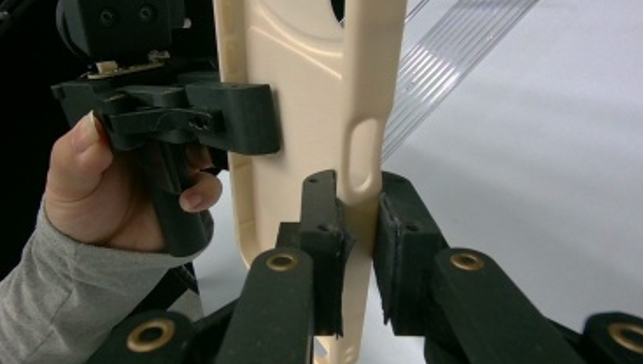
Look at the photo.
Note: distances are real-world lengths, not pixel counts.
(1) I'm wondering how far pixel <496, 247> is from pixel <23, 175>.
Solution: 884 mm
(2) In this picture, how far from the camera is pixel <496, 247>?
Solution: 203 mm
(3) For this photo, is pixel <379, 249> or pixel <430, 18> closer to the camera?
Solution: Pixel <379, 249>
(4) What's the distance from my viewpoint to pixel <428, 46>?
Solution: 356 mm
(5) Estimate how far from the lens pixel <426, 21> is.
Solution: 388 mm
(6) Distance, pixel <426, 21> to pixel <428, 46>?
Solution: 49 mm
